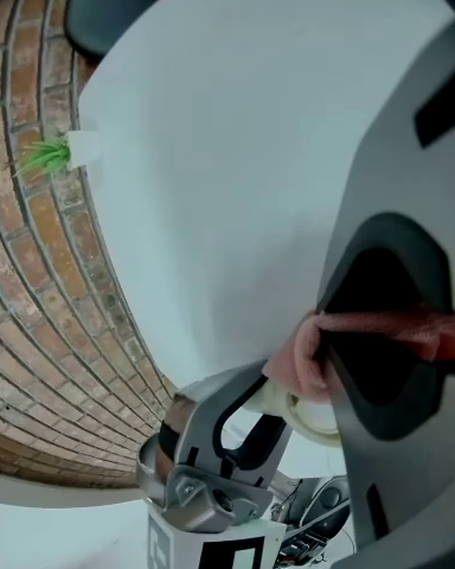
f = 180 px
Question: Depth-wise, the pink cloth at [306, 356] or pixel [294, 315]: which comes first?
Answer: The pink cloth at [306, 356]

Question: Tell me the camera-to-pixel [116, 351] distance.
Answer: 45.6 cm

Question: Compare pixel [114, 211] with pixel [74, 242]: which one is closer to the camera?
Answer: Pixel [114, 211]

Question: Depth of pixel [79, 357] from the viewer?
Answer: 36.4 cm

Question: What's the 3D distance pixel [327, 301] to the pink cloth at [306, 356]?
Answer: 3.5 cm

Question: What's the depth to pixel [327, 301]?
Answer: 8.9 cm

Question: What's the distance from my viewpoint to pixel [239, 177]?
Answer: 11.5 cm

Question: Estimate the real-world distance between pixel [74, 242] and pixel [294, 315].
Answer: 41.6 cm

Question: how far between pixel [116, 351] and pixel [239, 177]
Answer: 54.8 cm

